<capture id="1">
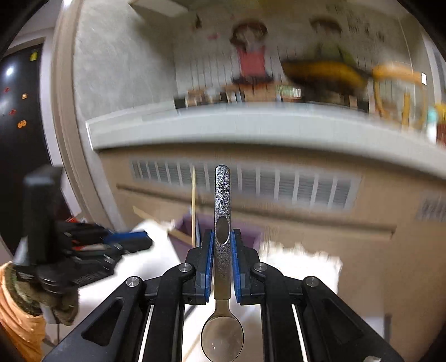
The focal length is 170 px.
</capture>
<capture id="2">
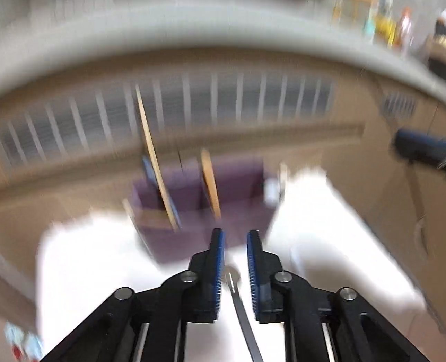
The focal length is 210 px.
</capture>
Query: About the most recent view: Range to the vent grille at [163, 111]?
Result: The camera sees the vent grille at [163, 111] at a depth of 26 cm.
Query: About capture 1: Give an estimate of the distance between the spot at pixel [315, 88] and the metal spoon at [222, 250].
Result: A string stretched from the spot at pixel [315, 88] to the metal spoon at [222, 250] would measure 49 cm.
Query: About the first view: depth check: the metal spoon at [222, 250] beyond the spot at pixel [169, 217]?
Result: No.
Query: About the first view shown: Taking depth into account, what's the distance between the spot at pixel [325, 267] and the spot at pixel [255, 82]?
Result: The distance from the spot at pixel [325, 267] to the spot at pixel [255, 82] is 82 cm.
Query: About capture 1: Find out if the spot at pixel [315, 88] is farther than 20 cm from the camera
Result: Yes.
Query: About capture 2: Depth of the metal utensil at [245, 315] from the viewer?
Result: From the lens, the metal utensil at [245, 315] is about 24 cm away.
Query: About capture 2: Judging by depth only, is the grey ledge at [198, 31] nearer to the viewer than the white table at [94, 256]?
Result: Yes.
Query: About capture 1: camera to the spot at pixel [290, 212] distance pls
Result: The distance from the camera to the spot at pixel [290, 212] comes out to 33 cm.
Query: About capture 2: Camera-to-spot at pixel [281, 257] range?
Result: The camera depth at the spot at pixel [281, 257] is 31 cm.
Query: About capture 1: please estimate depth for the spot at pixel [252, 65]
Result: From the look of it, the spot at pixel [252, 65] is 68 cm from the camera.
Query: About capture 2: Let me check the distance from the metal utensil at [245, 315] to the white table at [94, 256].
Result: The real-world distance between the metal utensil at [245, 315] and the white table at [94, 256] is approximately 25 cm.
